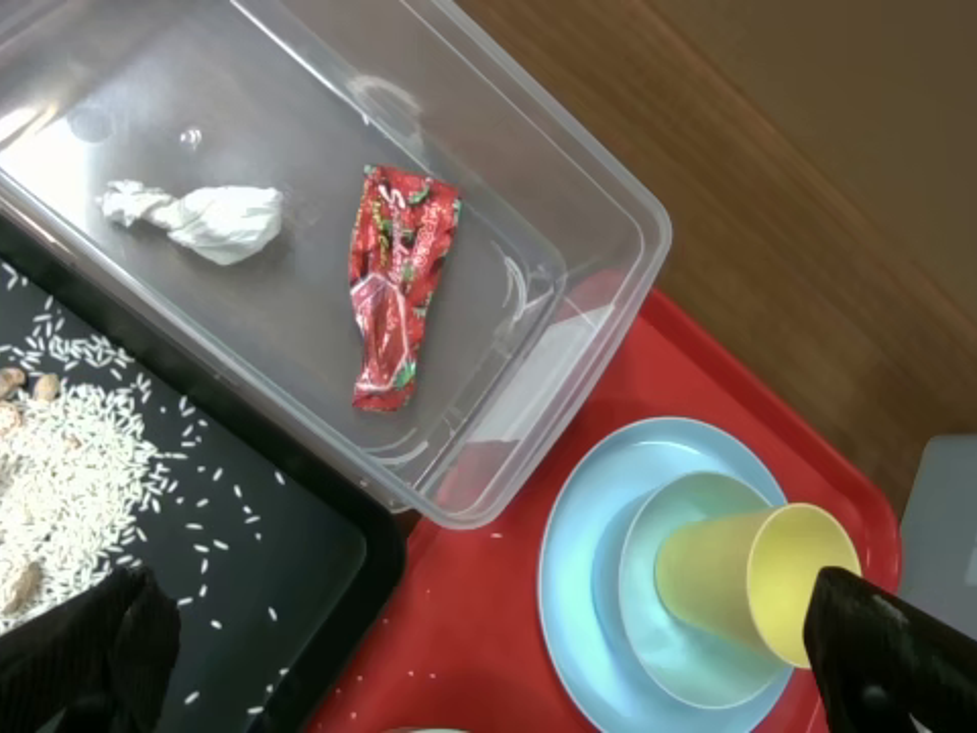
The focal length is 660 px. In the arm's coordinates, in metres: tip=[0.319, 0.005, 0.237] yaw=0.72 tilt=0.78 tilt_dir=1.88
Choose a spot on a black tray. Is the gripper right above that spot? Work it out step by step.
Black tray: at (320, 569)
Spot straight below the gripper: (297, 551)
Error right in the picture ≈ 0.011 m
Error up in the picture ≈ -0.008 m
Picture right, in the arm's axes = (cos(yaw), sin(yaw)) = (cos(0.72), sin(0.72)) = (0.752, 0.659)
Picture up, in the arm's axes = (-sin(yaw), cos(yaw)) = (-0.659, 0.752)
Move = error right × picture right + error up × picture up = 0.011 × (0.752, 0.659) + (-0.008) × (-0.659, 0.752) = (0.014, 0.001) m
New position = tip + move = (0.319, 0.005) + (0.014, 0.001) = (0.333, 0.006) m
Length of the move = √(0.014² + 0.001²) = 0.014 m
Lined up (within 0.02 m)? 0.014 < 0.02, so yes
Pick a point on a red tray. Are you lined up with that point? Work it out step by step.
Red tray: at (452, 670)
Spot straight below the gripper: (297, 551)
Error right in the picture ≈ 0.080 m
Error up in the picture ≈ -0.059 m
Picture right, in the arm's axes = (cos(yaw), sin(yaw)) = (cos(0.72), sin(0.72)) = (0.752, 0.659)
Picture up, in the arm's axes = (-sin(yaw), cos(yaw)) = (-0.659, 0.752)
Move = error right × picture right + error up × picture up = 0.080 × (0.752, 0.659) + (-0.059) × (-0.659, 0.752) = (0.099, 0.008) m
New position = tip + move = (0.319, 0.005) + (0.099, 0.008) = (0.418, 0.013) m
Length of the move = √(0.099² + 0.008²) = 0.099 m
Lined up (within 0.02 m)? 0.099 ≥ 0.02, so no
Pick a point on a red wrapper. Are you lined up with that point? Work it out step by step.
Red wrapper: at (406, 220)
Spot straight below the gripper: (297, 551)
Error right in the picture ≈ 0.041 m
Error up in the picture ≈ 0.173 m
Picture right, in the arm's axes = (cos(yaw), sin(yaw)) = (cos(0.72), sin(0.72)) = (0.752, 0.659)
Picture up, in the arm's axes = (-sin(yaw), cos(yaw)) = (-0.659, 0.752)
Move = error right × picture right + error up × picture up = 0.041 × (0.752, 0.659) + 0.173 × (-0.659, 0.752) = (-0.083, 0.157) m
New position = tip + move = (0.319, 0.005) + (-0.083, 0.157) = (0.236, 0.162) m
Length of the move = √((-0.083)² + 0.157²) = 0.178 m
Lined up (within 0.02 m)? 0.178 ≥ 0.02, so no
